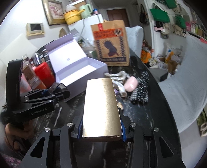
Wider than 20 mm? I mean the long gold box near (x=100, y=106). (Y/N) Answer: Y
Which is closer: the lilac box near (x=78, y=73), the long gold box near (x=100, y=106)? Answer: long gold box
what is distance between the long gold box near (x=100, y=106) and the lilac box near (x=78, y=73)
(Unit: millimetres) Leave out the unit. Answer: 383
